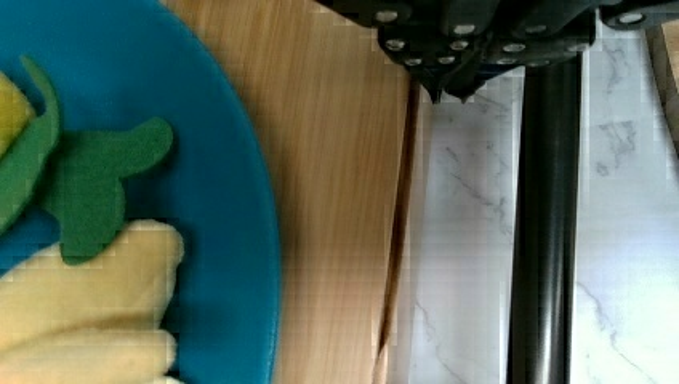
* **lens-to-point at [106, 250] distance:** 14.9 cm
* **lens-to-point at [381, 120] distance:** 17.0 cm
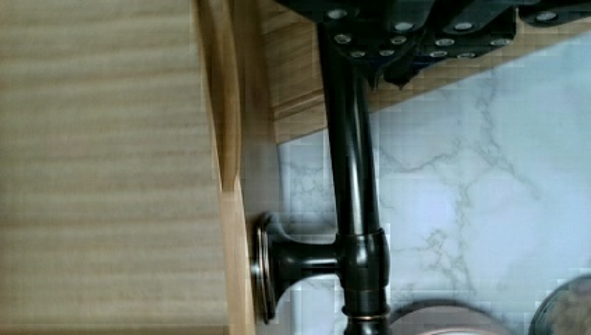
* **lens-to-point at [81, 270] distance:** 30.8 cm
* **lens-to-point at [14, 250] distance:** 31.3 cm
